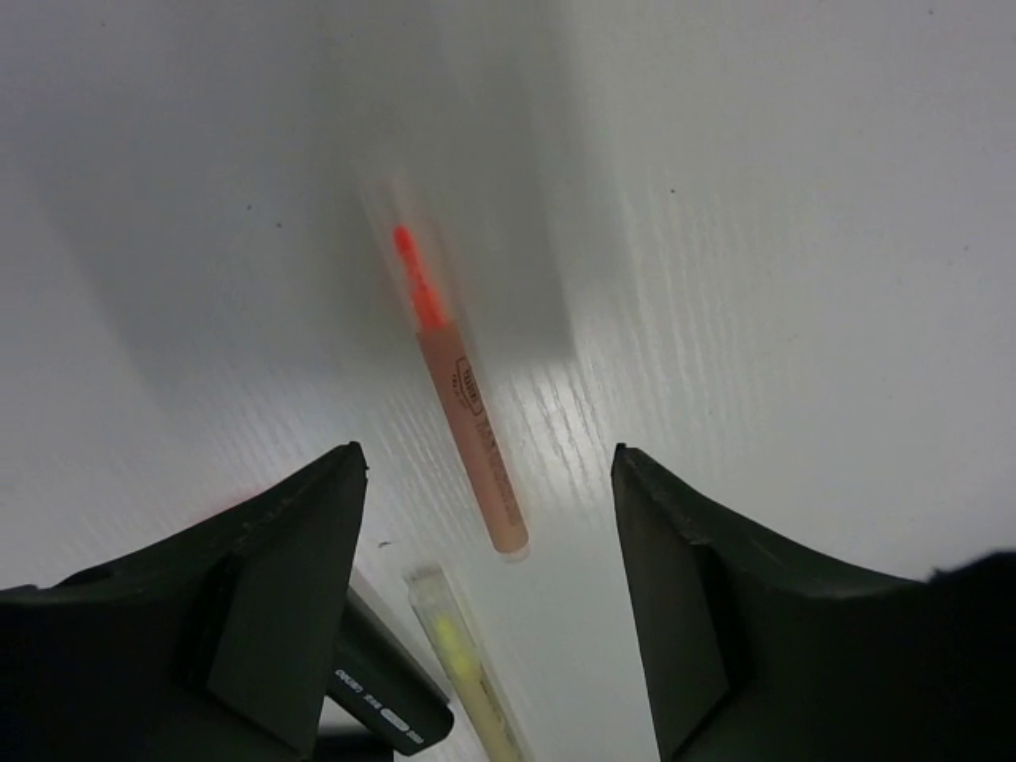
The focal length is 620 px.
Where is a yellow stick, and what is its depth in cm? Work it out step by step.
Pixel: (461, 667)
Edge pixels: (448, 676), (484, 658)
Size in pixels = √((484 - 448)² + (676 - 658)²) = 40 px
Physical size ≈ 1.3 cm
Depth = focal length · physical size / size in pixels = 620 · 1.3 / 40 = 20.1 cm
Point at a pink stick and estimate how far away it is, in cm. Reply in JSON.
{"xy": [461, 397], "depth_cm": 17.4}
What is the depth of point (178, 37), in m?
0.134
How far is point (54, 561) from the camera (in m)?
0.180
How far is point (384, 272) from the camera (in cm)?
16.0
